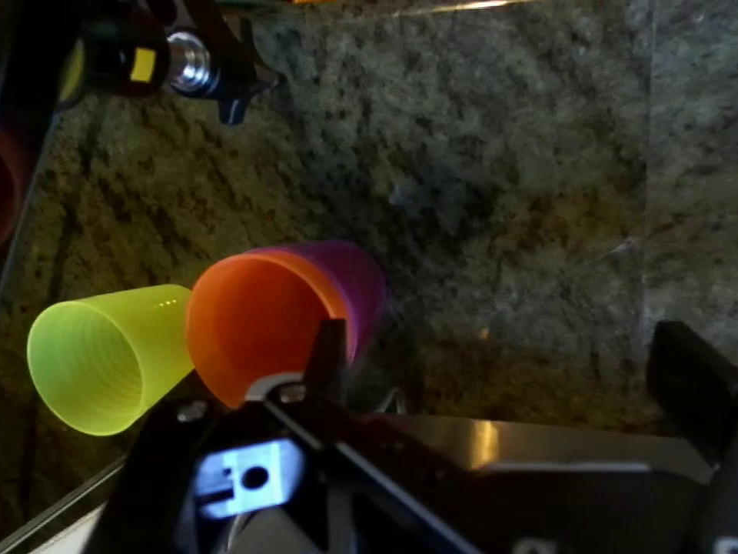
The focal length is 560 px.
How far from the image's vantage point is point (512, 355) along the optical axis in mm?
320

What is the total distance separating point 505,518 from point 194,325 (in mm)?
212

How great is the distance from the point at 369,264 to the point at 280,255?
0.254 feet

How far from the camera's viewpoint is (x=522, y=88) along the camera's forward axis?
28.8cm

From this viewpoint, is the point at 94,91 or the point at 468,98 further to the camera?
the point at 468,98

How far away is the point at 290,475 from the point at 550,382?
23.3cm

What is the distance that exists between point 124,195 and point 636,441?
335 millimetres

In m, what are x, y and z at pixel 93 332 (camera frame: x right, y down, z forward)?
(-0.168, 0.034, 0.351)

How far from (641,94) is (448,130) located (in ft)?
0.32

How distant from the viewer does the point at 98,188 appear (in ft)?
1.26

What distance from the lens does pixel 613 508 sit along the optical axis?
0.09 meters

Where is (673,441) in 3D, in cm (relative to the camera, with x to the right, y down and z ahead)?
(13.5, 7.3, 24.5)

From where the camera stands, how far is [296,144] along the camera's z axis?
13.15 inches

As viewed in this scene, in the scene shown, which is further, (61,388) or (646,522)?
(61,388)

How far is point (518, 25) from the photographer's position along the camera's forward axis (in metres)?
0.28

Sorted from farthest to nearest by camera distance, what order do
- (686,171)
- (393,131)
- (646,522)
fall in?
1. (393,131)
2. (686,171)
3. (646,522)

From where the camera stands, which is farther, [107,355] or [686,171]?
[107,355]

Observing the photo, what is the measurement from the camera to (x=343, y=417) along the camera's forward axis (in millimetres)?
105

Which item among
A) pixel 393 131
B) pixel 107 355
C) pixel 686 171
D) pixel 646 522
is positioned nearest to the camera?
pixel 646 522

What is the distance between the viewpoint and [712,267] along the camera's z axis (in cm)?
27.8

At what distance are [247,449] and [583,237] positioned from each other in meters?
0.23

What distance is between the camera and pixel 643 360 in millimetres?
298

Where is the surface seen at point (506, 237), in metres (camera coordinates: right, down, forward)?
(0.075, -0.022, 0.307)
